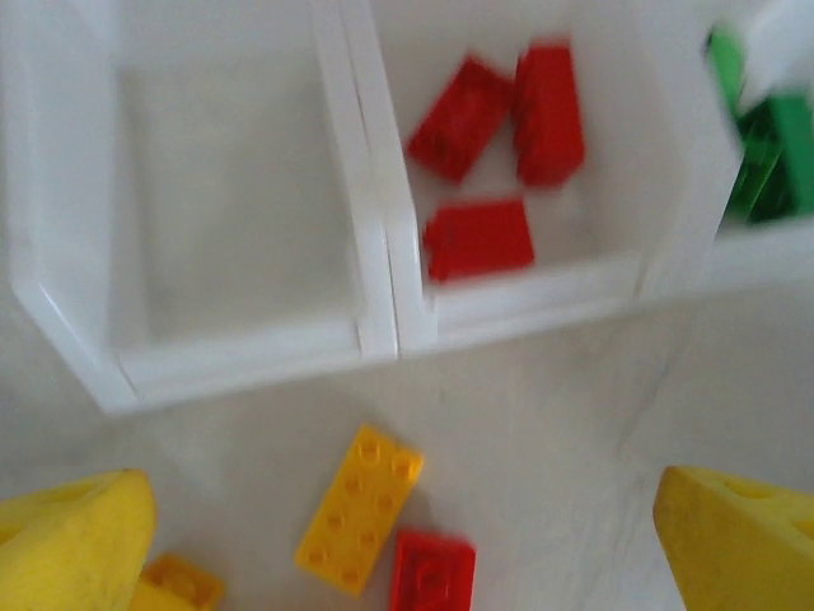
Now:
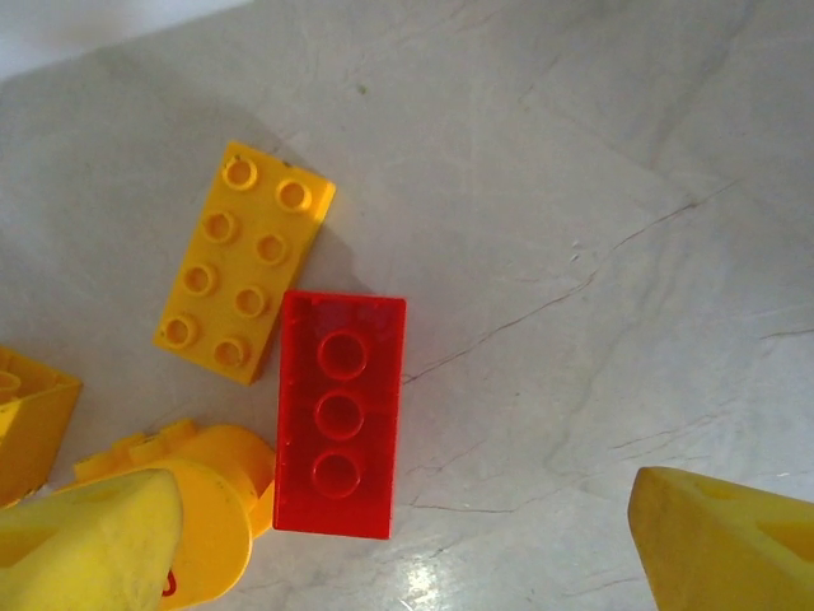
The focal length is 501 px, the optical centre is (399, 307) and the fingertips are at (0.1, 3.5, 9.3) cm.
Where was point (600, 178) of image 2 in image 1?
[586, 462]
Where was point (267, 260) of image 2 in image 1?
[381, 510]
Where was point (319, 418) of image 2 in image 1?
out of view
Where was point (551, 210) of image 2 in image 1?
[556, 481]
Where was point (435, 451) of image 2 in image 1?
out of view
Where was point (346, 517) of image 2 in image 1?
out of view
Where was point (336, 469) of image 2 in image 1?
out of view
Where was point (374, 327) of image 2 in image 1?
[455, 566]
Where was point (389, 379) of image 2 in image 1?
[463, 603]
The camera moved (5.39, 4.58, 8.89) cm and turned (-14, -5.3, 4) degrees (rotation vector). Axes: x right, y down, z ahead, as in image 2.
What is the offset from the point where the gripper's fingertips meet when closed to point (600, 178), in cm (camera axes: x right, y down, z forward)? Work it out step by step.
Same point in image 1: (586, 462)
Lens distortion: small
With the camera's turn undone = (586, 462) rotated by (14, 5.3, -4) degrees = (638, 324)
Disparity in y = 324 - 178 = 146 px
Pixels from centre = 324 - 307 = 17 px
Depth = (focal length * move down - pixels from centre * move ahead) / disparity = (501 * 4.58 - 17 * 8.89) / 146 = (2294.58 - 151.13) / 146 = 2143.45 / 146 = 14.7 cm
Right of the camera = (x - centre x) * depth / focal length = (600 - 399) * 14.7 / 501 = 5.9 cm
Down from the camera = (y - centre y) * depth / focal length = (178 - 307) * 14.7 / 501 = -3.8 cm
Offset = (right, down, depth) - fingertips = (5.9, -3.8, 14.7) - (0.1, 3.5, 9.3) = (5.8, -7.3, 5.4) cm
Between the fingers? no
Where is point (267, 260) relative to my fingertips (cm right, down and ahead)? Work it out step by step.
Same point in image 1: (381, 510)
Lens distortion: small
With the camera's turn undone = (381, 510) rotated by (14, 5.3, -4) degrees = (436, 377)
Disparity in x = 436 - 267 = 169 px
Pixels from centre = 436 - 399 = 37 px
Depth = (focal length * move right - pixels from centre * move ahead) / disparity = (501 * 5.39 - 37 * 8.89) / 169 = (2700.39 - 328.93) / 169 = 2371.46 / 169 = 14.0 cm
Right of the camera = (x - centre x) * depth / focal length = (267 - 399) * 14.0 / 501 = -3.7 cm
Down from the camera = (y - centre y) * depth / focal length = (260 - 307) * 14.0 / 501 = -1.3 cm
Offset = (right, down, depth) - fingertips = (-3.7, -1.3, 14.0) - (0.1, 3.5, 9.3) = (-3.8, -4.8, 4.7) cm
Between the fingers? no
